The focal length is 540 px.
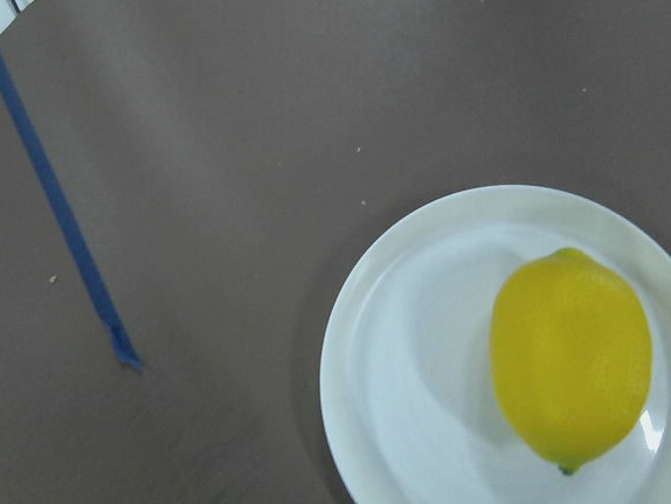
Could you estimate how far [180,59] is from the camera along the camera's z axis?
1.017 ft

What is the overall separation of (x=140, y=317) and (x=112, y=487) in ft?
0.271

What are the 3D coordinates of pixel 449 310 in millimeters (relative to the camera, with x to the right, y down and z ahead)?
(55, 28, 262)

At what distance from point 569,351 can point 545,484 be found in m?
0.070

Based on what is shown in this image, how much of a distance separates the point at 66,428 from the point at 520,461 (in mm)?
220

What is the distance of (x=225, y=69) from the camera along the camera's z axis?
306 millimetres

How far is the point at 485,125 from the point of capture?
0.291 m

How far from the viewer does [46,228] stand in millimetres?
292

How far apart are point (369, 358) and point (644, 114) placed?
19.3cm

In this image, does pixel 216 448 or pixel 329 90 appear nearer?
pixel 216 448

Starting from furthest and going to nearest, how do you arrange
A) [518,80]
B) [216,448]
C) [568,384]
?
[518,80] → [216,448] → [568,384]

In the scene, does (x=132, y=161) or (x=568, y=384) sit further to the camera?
(x=132, y=161)

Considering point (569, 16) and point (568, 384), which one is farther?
point (569, 16)

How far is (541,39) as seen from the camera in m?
0.300

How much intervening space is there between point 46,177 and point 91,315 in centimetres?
8.4

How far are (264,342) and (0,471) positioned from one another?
14.7 cm

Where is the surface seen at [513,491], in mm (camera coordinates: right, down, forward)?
(78, 105, 240)

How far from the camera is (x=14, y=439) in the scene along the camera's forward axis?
271mm

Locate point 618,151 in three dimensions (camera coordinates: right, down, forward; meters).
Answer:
(0.146, -0.052, 0.284)

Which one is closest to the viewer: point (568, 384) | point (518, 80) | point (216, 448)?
point (568, 384)

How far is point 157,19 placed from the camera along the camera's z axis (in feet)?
1.039

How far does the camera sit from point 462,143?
0.290 metres

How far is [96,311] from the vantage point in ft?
0.923
